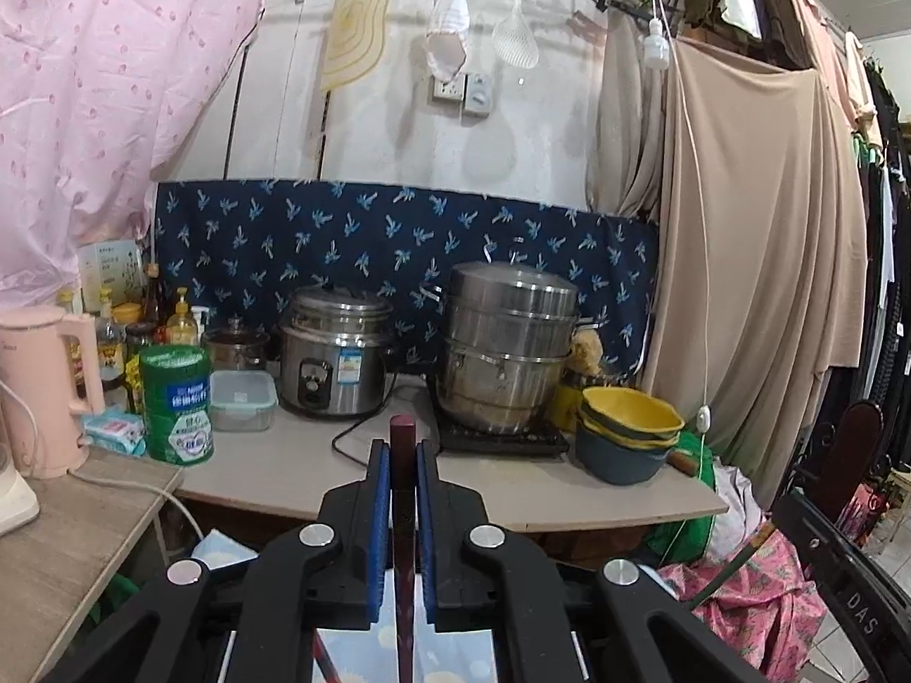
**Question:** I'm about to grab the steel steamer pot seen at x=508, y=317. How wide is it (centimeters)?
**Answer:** about 25.1 cm

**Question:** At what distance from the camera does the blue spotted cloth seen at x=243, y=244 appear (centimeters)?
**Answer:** about 109.7 cm

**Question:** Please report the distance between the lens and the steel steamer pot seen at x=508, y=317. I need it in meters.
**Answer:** about 0.777 m

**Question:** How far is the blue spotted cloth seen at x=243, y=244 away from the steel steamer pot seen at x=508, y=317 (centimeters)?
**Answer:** about 73.4 cm

